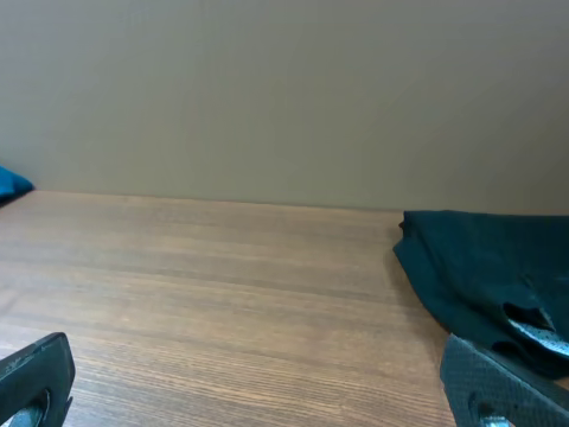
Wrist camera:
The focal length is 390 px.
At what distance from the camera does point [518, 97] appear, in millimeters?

514 mm

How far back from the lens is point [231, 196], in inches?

26.0 in

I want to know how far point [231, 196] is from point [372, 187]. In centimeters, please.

23.5 cm

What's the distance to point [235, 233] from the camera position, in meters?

0.558 m

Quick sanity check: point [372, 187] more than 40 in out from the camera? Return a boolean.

false

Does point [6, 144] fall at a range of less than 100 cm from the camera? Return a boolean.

true

